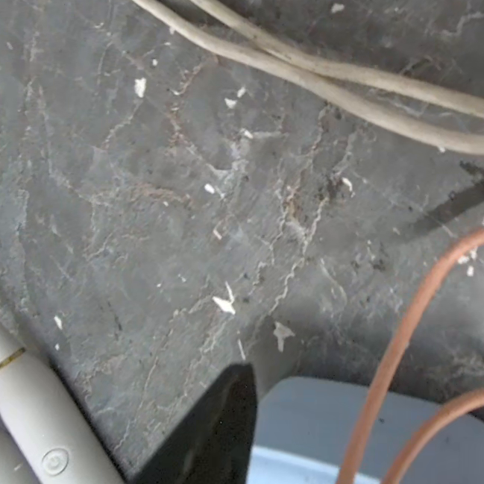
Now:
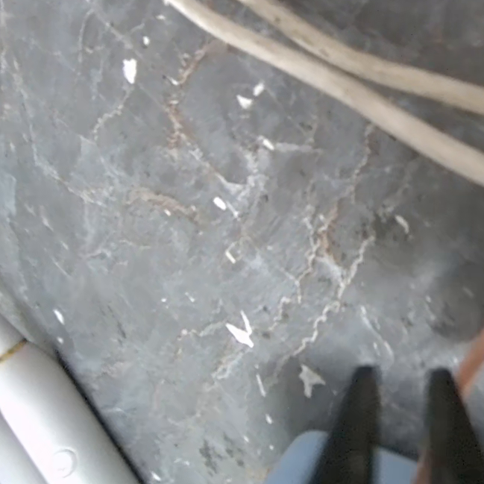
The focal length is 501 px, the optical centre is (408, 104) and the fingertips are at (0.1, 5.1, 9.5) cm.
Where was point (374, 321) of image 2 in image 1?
[331, 269]
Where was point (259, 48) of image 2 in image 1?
[243, 56]
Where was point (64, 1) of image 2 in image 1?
[89, 36]
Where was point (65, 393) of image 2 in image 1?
[59, 397]
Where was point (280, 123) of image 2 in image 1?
[257, 116]
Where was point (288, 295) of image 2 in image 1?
[264, 260]
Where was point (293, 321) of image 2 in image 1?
[268, 283]
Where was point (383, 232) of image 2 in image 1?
[334, 192]
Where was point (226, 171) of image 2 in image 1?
[215, 161]
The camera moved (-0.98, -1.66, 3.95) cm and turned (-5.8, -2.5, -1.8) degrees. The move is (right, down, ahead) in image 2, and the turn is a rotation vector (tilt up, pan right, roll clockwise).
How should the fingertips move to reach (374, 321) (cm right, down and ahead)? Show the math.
In image 1: (331, 269)
Lens distortion: small
Corrected for the turn = (331, 269) rotated by (5.8, 2.5, 1.8) degrees = (351, 212)
Shift in y = 212 - 321 = -109 px
Pixels from centre = 212 - 104 = 108 px
Depth = (focal length × move down - pixels from centre × move ahead) / shift = (501 × (-1.66) - 108 × 3.95) / (-109) = (-831.66 - 426.6) / (-109) = -1258.26 / (-109) = 11.5 cm
Right of the camera ≈ -0.8 cm
Down from the camera ≈ 4.7 cm
Offset = (right, down, depth) - fingertips = (-0.8, 4.7, 11.5) - (0.1, 5.1, 9.5) = (-0.9, -0.4, 2.0) cm
Would closing now pinch that exact spot? no
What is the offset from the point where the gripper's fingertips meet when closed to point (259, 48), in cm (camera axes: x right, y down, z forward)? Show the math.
In image 1: (243, 56)
Lens distortion: small
Corrected for the turn = (243, 56) rotated by (5.8, 2.5, 1.8) degrees = (267, 0)
Shift in y = 0 - 48 = -48 px
Pixels from centre = 0 - 104 = -104 px
Depth = (focal length × move down - pixels from centre × move ahead) / shift = (501 × (-1.66) - (-104) × 3.95) / (-48) = (-831.66 - (-410.8)) / (-48) = -420.86 / (-48) = 8.8 cm
Right of the camera = (x - centre x) × depth / focal length = (259 - 408) × 8.8 / 501 = -2.6 cm
Down from the camera = (y - centre y) × depth / focal length = (48 - 104) × 8.8 / 501 = -1.0 cm
Offset = (right, down, depth) - fingertips = (-2.6, -1.0, 8.8) - (0.1, 5.1, 9.5) = (-2.7, -6.1, -0.7) cm
Would closing now pinch that exact spot? no
